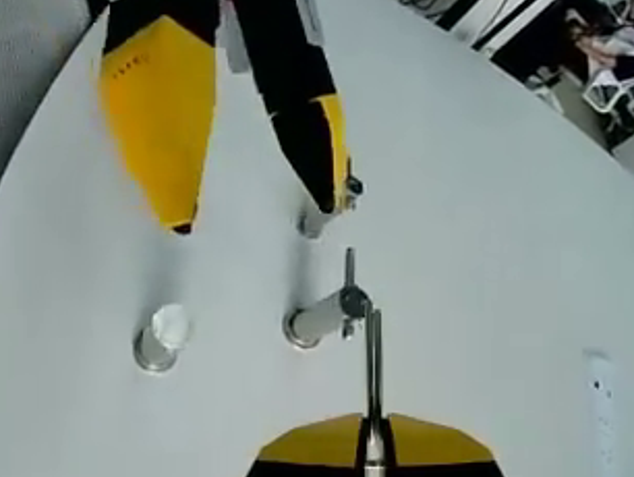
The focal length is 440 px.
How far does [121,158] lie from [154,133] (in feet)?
0.671

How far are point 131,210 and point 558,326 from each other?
0.422 meters

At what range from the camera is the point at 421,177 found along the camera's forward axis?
40.2cm

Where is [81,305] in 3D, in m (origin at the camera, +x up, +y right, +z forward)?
(-0.038, -0.131, 0.218)

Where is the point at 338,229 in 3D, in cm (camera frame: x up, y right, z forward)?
(0.7, 1.6, 32.8)

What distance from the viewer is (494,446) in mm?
310

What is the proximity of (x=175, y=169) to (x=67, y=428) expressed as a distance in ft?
0.593

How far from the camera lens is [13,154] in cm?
22.6

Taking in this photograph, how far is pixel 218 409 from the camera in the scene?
23.2 centimetres

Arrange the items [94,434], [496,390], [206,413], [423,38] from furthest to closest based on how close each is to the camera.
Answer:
[423,38]
[496,390]
[206,413]
[94,434]

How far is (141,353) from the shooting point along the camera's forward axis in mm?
221

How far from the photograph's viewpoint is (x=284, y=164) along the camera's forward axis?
0.328 metres

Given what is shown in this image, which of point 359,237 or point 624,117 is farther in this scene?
point 624,117

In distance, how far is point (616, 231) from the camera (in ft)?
2.005

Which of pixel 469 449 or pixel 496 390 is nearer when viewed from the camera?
pixel 469 449

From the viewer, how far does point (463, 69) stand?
54.5cm

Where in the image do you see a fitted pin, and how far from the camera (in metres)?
[322, 318], 0.241 metres

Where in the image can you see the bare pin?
(156,341)

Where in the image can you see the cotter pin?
[371, 361]

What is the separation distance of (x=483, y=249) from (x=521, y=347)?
102 millimetres
